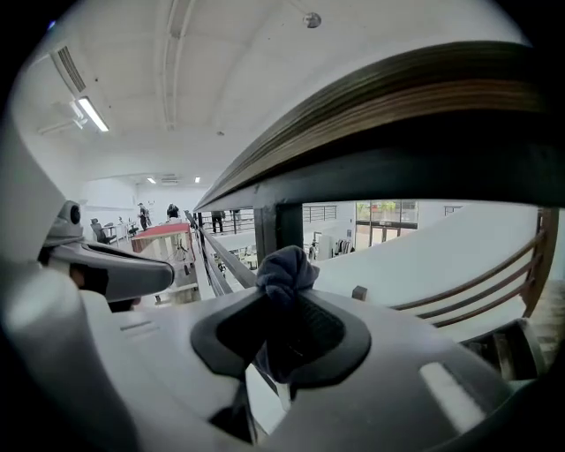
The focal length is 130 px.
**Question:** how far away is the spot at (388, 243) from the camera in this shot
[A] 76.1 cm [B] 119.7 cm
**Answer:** B

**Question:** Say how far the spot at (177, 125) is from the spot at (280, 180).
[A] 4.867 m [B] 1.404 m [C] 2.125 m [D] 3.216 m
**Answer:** A

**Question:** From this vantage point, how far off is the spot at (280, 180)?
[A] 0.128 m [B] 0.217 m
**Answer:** A

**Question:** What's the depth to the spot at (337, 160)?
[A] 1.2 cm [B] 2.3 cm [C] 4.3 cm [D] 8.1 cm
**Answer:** D

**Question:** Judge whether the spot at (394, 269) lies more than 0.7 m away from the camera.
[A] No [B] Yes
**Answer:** B

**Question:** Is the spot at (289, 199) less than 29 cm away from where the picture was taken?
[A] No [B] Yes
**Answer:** B

